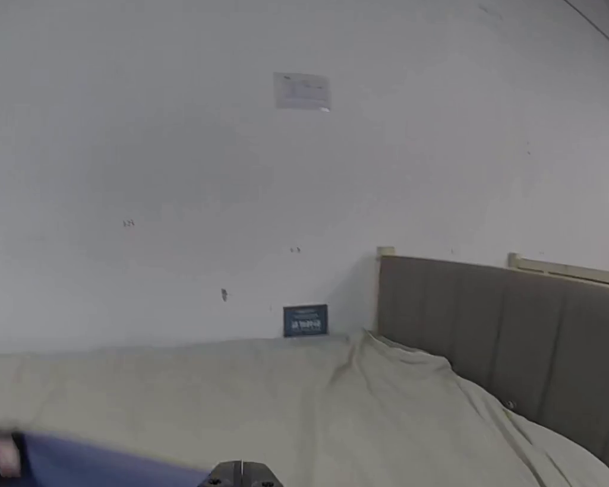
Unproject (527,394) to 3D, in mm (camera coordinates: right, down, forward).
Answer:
(455, 260, 534)

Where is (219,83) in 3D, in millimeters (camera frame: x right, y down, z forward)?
(-295, -630, 1202)

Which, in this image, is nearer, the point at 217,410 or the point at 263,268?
the point at 217,410

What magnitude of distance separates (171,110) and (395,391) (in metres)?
1.173

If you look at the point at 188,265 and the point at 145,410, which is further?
the point at 188,265

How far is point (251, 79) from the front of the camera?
4.059 ft

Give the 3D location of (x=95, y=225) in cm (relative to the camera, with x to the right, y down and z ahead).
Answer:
(-74.2, -9.4, 106.7)

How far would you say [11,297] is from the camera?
95.3 centimetres

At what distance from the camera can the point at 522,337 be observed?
0.583 meters

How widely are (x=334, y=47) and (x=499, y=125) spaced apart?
944mm

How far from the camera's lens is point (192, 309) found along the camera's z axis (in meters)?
1.159

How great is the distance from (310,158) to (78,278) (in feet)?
3.229

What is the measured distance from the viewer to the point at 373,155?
1369 mm

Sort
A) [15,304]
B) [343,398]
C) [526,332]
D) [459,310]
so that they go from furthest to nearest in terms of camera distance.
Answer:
[15,304]
[459,310]
[343,398]
[526,332]

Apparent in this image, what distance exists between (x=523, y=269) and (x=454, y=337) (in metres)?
1.040

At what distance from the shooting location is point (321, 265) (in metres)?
1.300

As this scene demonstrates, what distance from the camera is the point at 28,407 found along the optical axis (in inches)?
20.49

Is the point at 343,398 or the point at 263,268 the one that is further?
the point at 263,268

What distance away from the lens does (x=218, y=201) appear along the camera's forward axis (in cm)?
119.6

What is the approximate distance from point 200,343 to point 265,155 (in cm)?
74.3

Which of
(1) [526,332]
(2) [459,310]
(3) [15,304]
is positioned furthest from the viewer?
(3) [15,304]

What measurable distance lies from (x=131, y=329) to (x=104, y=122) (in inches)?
31.57

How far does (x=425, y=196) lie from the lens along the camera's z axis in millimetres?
1438
